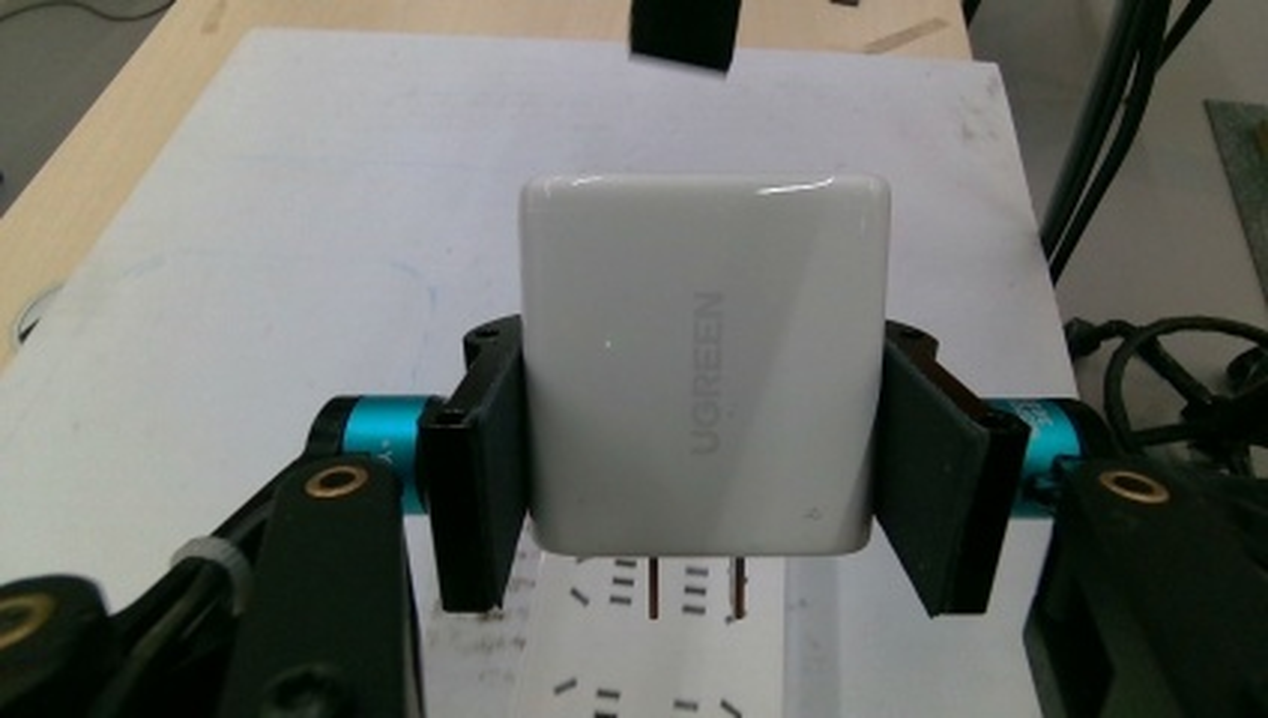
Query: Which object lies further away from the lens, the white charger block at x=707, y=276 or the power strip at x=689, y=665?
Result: the power strip
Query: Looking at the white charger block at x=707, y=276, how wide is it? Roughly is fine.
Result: 5 cm
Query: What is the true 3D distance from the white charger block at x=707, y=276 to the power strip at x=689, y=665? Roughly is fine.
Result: 17 cm
